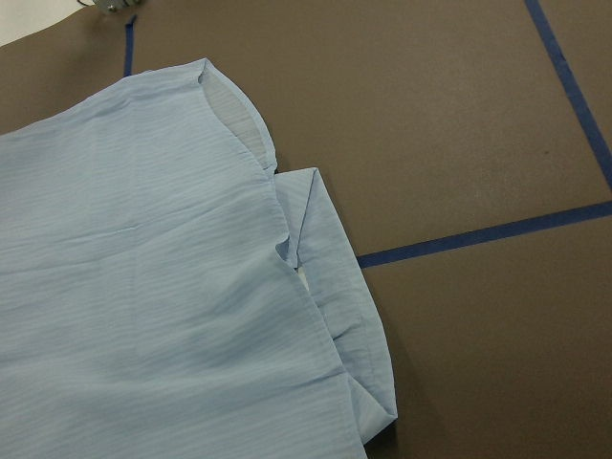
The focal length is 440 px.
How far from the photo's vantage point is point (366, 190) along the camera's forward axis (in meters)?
0.350

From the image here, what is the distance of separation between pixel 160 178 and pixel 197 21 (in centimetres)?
19.5

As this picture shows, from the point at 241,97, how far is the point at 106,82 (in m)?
0.177

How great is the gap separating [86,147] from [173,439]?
308 millimetres

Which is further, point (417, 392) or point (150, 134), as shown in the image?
point (150, 134)

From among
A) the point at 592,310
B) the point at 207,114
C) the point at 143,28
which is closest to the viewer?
the point at 592,310

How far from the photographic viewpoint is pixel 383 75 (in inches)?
15.28

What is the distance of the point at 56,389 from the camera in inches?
13.99

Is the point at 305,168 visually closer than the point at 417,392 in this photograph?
No

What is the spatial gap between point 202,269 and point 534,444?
0.852 ft

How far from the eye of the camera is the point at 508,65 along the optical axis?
14.02 inches

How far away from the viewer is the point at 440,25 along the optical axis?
390 millimetres

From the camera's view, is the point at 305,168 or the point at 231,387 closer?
the point at 231,387

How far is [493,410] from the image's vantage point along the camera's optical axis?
26.8 centimetres

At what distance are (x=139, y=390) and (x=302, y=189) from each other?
7.87 inches

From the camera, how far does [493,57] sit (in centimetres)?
36.3

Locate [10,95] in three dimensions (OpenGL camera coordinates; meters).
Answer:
(-0.362, 0.162, -0.537)

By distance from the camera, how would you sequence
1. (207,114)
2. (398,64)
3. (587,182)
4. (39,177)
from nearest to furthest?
(587,182), (398,64), (207,114), (39,177)

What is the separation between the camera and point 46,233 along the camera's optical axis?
0.432 metres

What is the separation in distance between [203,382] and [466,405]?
18.0 cm

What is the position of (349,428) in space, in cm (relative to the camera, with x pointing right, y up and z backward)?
(2.7, -12.9, -28.5)

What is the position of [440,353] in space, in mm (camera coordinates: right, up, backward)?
(87, -82, -289)

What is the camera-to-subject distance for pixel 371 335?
0.302m
